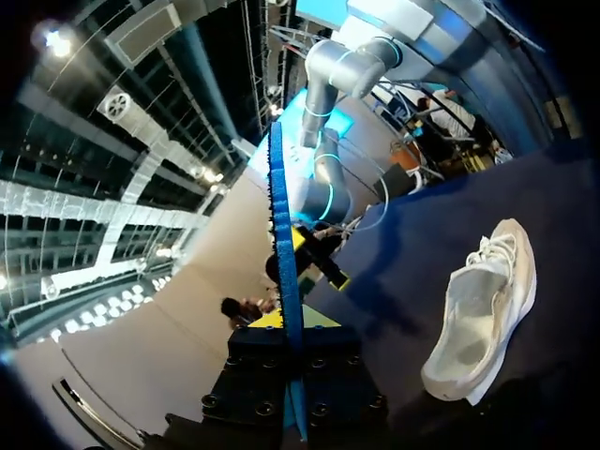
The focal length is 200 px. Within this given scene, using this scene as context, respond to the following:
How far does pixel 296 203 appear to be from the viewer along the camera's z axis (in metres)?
0.469

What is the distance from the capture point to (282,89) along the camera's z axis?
231.52 inches

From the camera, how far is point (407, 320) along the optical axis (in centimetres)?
34.4

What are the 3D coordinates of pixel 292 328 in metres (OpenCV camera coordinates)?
(-0.002, 0.041, 0.075)

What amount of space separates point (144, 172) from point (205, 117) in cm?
256.3

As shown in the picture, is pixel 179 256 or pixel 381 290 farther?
pixel 179 256

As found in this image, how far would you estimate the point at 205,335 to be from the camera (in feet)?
6.653

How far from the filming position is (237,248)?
245.8cm

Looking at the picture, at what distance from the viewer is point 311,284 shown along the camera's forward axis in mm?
2234

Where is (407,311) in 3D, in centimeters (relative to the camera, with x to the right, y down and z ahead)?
(24.0, 17.9, 36.1)

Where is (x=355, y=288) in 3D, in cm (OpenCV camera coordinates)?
(20.0, 20.2, 64.6)

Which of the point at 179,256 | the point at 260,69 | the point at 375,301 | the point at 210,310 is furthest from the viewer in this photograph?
the point at 179,256

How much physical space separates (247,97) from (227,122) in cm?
116.0

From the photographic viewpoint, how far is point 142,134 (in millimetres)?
2860

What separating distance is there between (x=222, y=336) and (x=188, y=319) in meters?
0.485

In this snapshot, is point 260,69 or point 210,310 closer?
point 210,310

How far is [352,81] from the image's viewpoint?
35.7cm

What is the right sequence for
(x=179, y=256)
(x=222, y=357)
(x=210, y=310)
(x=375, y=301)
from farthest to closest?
(x=179, y=256) > (x=210, y=310) > (x=222, y=357) > (x=375, y=301)

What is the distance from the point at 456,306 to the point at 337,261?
32.09 inches

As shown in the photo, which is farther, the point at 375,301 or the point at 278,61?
the point at 278,61

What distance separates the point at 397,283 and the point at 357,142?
202.5cm

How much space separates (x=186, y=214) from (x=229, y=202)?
4.755m

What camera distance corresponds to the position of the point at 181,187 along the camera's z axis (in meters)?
5.736
